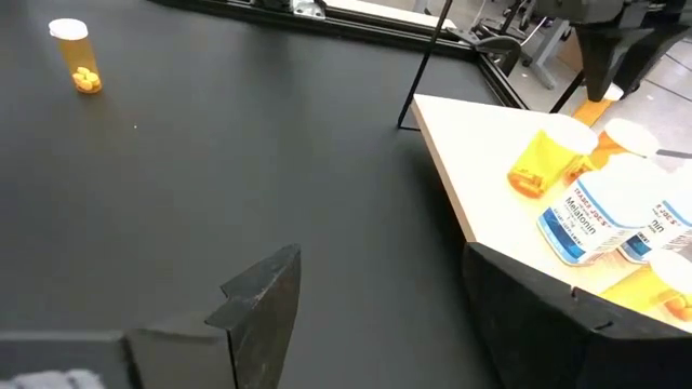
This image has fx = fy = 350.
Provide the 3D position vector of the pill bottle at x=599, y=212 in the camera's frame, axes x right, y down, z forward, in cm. (17.7, 1.1, 24.4)
